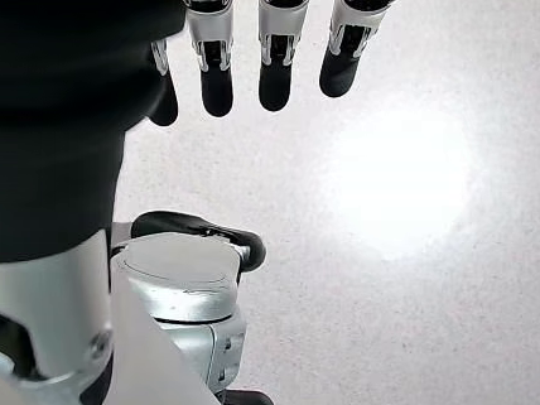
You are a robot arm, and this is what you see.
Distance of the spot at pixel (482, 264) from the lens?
60.3 centimetres

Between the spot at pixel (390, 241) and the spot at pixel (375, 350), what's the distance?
16.0 centimetres

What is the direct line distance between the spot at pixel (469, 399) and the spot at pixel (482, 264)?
19.4 centimetres

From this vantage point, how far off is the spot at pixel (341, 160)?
59.8 centimetres

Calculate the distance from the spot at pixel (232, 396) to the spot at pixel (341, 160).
37.0 centimetres

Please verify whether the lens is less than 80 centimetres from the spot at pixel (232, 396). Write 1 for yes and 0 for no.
1

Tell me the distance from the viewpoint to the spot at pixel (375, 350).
58.0 centimetres

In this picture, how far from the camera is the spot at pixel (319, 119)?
60.0 centimetres

